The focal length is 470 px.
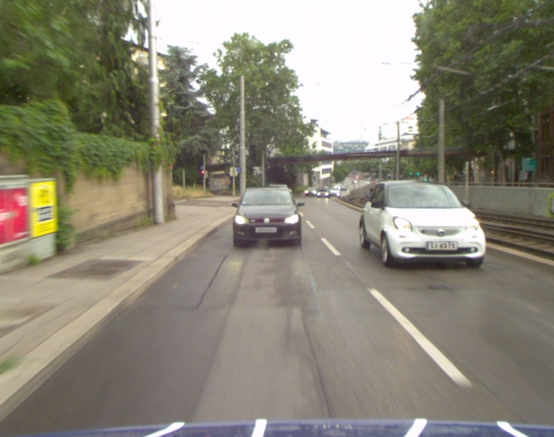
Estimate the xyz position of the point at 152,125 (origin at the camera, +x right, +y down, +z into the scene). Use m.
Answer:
(-4.11, -3.03, 14.98)

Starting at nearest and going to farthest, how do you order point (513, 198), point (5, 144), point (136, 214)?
point (5, 144)
point (136, 214)
point (513, 198)

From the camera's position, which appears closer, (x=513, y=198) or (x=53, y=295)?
(x=53, y=295)

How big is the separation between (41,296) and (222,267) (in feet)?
11.7

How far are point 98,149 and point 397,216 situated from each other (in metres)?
6.93

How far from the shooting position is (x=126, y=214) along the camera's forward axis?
1352 cm

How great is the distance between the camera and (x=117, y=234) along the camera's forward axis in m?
12.7

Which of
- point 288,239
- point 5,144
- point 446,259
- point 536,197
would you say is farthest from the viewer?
point 536,197

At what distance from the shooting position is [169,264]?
872 centimetres

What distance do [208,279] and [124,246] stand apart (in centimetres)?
380

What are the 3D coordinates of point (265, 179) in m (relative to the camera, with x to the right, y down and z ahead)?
(-1.95, -5.47, 64.81)

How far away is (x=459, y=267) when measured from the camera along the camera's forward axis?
8999 millimetres

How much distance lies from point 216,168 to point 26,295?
62654mm

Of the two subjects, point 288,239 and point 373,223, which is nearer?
point 373,223

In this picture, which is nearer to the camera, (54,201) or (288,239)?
(54,201)

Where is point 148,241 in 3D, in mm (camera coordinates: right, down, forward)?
(-3318, 541, 11961)

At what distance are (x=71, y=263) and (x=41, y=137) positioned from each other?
2379mm

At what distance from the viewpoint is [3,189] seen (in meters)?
7.05

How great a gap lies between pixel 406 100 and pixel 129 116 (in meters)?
13.4

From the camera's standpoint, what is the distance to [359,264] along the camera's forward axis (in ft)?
30.1

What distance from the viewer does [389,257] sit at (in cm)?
933

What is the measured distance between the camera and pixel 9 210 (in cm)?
717

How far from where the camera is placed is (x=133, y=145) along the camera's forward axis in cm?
1548
